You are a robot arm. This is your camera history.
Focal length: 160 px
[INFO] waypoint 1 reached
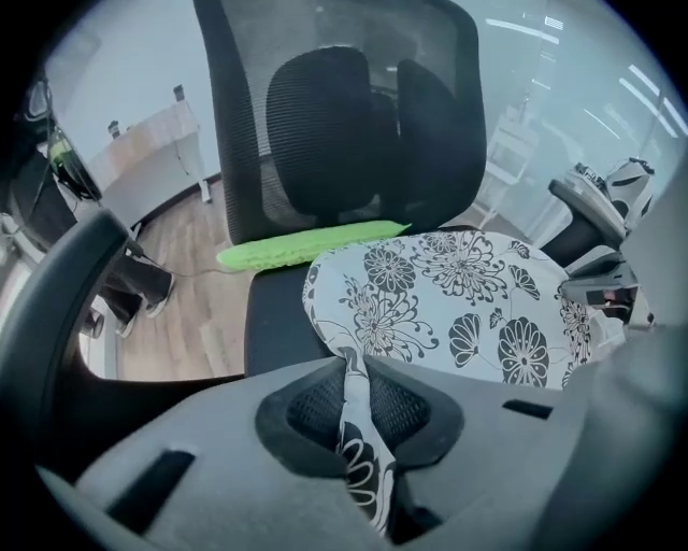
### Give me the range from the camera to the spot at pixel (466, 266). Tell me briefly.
Maybe 207 millimeters.

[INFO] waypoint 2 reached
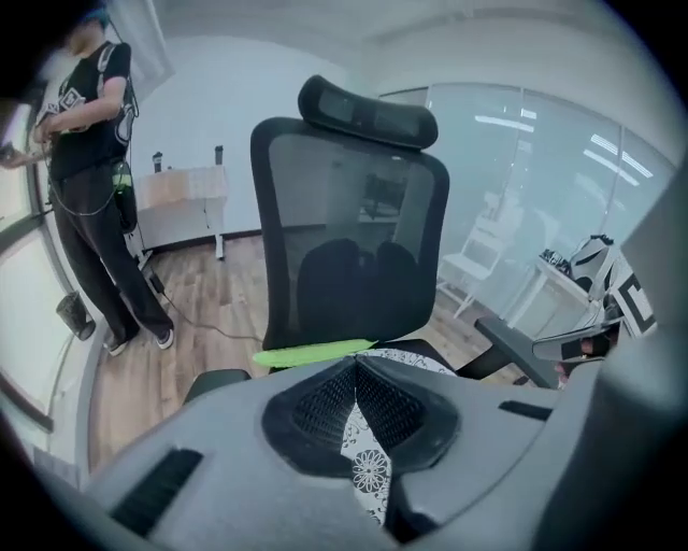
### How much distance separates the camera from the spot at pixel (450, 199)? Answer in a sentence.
The camera is 1459 millimeters from the spot at pixel (450, 199).

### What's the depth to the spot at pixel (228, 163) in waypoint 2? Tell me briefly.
Estimated at 1211 millimeters.

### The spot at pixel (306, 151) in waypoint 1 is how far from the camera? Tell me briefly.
About 159 millimeters from the camera.

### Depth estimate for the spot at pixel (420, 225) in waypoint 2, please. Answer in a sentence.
It's roughly 392 millimeters from the lens.

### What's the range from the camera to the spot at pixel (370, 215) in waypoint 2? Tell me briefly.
Somewhere near 344 millimeters.

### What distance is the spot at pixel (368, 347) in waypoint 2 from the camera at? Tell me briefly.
Estimated at 429 millimeters.

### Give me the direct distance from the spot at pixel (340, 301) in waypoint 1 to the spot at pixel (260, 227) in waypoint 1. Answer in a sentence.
The distance is about 148 millimeters.

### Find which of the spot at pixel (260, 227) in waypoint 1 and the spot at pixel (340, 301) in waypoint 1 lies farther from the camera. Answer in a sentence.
The spot at pixel (260, 227) in waypoint 1 is farther.

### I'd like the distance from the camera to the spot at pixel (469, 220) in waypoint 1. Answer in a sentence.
I'd estimate 1045 millimeters.

